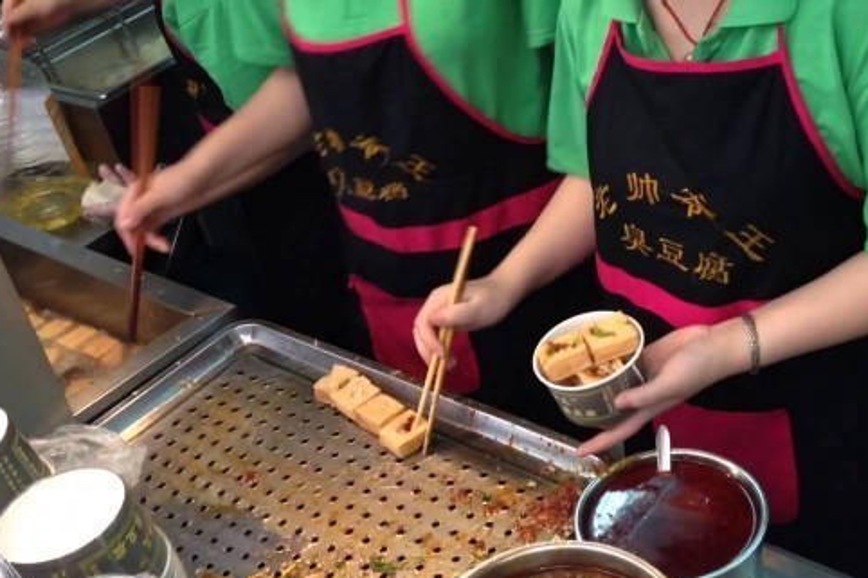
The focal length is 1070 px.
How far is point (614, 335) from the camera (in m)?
1.17
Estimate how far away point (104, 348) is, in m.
1.82
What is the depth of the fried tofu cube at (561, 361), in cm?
117.2
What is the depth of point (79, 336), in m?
1.86
